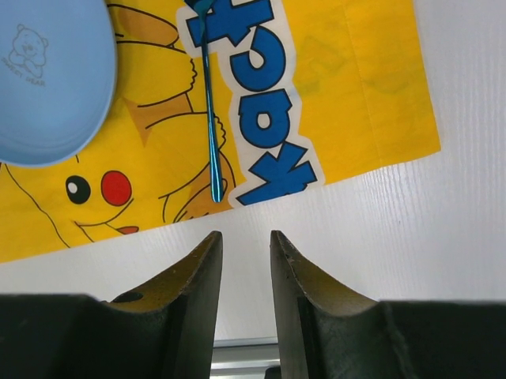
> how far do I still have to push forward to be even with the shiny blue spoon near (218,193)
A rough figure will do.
~0.10 m
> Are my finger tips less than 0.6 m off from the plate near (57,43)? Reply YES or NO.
YES
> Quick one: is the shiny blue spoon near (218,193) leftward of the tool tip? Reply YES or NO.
YES
